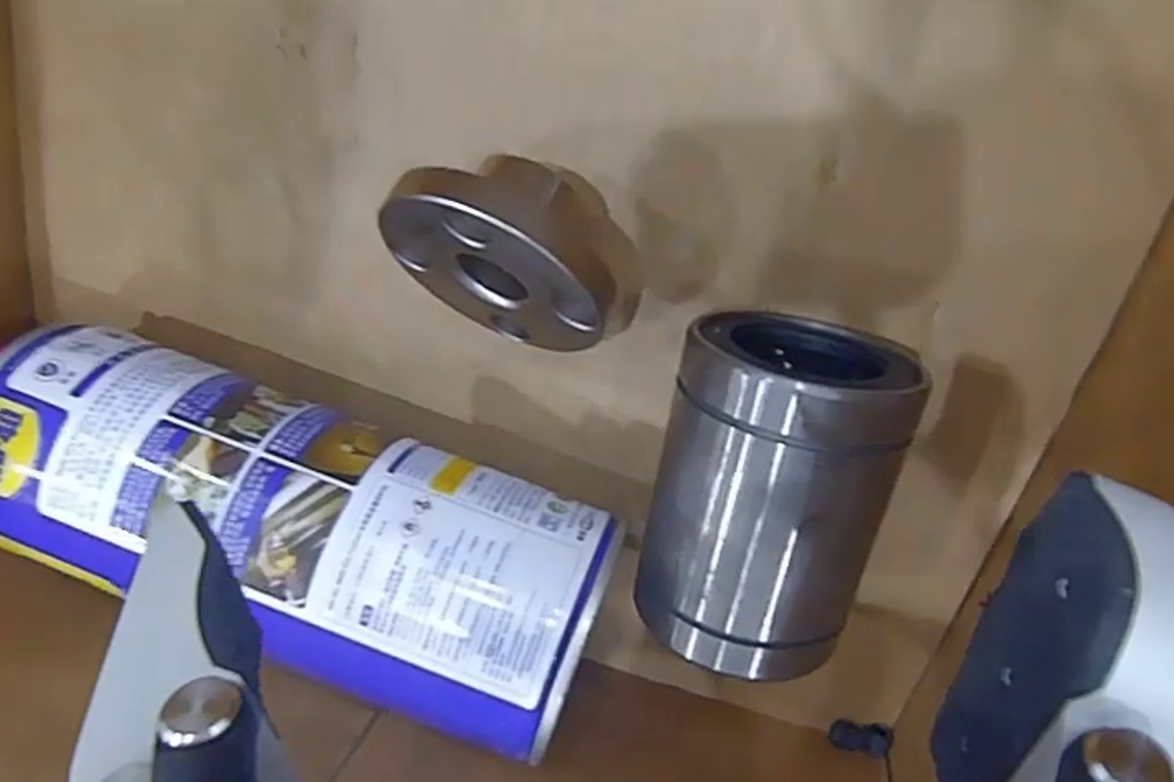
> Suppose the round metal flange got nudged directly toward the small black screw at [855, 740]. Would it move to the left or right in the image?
right
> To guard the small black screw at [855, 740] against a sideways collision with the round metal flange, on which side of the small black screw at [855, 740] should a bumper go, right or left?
left
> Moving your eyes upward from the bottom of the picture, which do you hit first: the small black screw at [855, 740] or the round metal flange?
the small black screw
